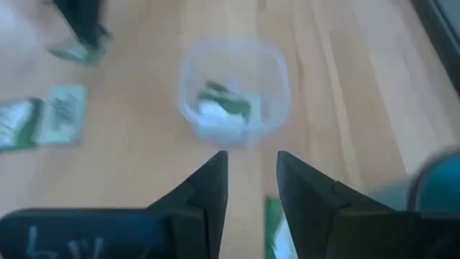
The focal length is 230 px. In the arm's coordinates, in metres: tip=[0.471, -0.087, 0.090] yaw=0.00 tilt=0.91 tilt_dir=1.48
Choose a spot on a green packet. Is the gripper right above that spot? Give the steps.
Green packet: at (19, 111)
Where the gripper would land: (229, 211)
Error right in the image ≈ -0.191 m
Error up in the image ≈ 0.081 m
Image right, in the arm's axes = (cos(yaw), sin(yaw)) = (cos(0.00), sin(0.00)) = (1.000, 0.000)
Image up, in the arm's axes = (-sin(yaw), cos(yaw)) = (0.000, 1.000)
Move = error right × image right + error up × image up = -0.191 × (1.000, 0.000) + 0.081 × (0.000, 1.000) = (-0.191, 0.081) m
Target = tip + move = (0.471, -0.087) + (-0.191, 0.081) = (0.280, -0.006) m
Distance to move = √((-0.191)² + 0.081²) = 0.207 m
Lined up (within 0.02 m)? 0.207 ≥ 0.02, so no
